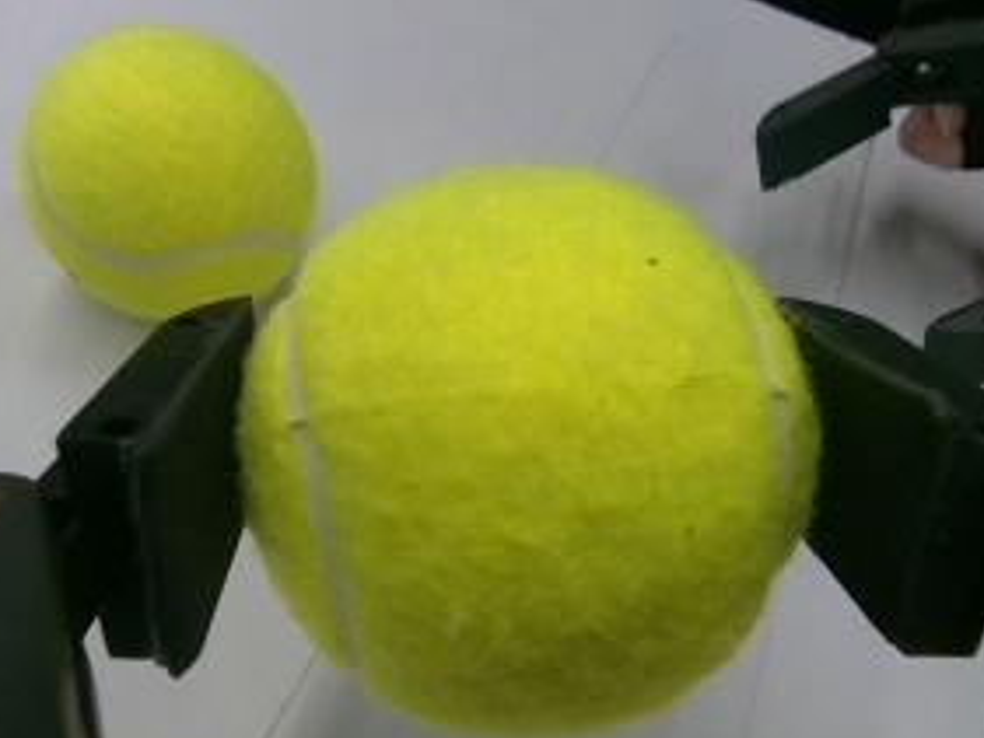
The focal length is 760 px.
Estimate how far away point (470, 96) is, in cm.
27.8
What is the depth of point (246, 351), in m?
0.10
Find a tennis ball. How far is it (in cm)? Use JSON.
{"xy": [527, 431], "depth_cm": 7.5}
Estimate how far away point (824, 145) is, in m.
0.23
